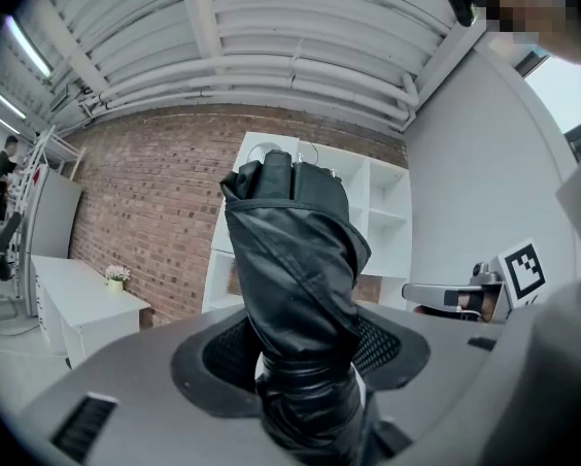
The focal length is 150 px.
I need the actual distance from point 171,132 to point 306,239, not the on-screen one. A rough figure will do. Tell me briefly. approx 173 centimeters
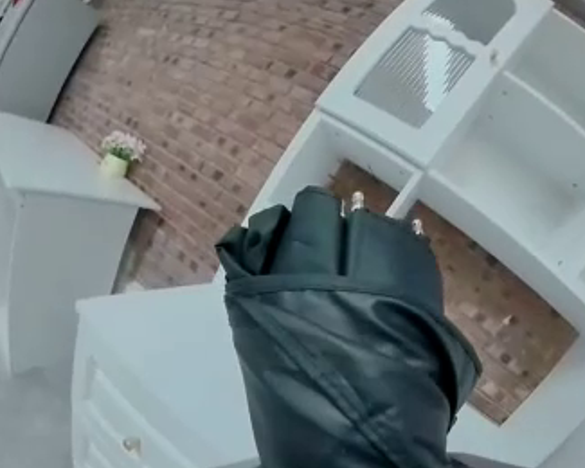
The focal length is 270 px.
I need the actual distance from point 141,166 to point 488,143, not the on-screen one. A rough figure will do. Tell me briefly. approx 138 centimeters
